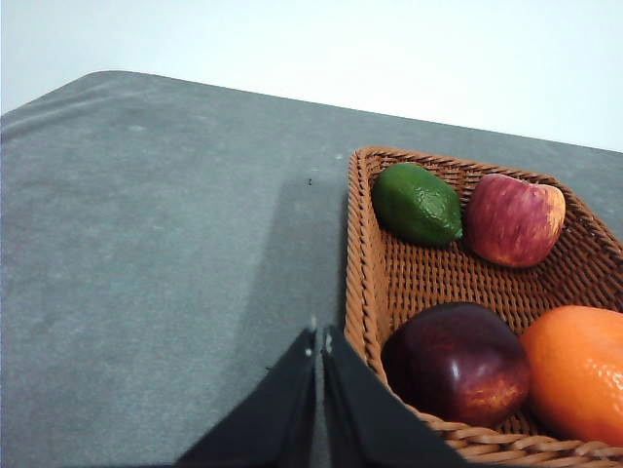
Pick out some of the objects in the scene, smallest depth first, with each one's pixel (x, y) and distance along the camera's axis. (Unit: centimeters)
red apple: [453, 361]; 19.7 cm
orange fruit: [574, 353]; 21.3 cm
brown wicker basket: [389, 280]; 32.9 cm
red apple: [509, 221]; 32.9 cm
green avocado: [416, 205]; 35.0 cm

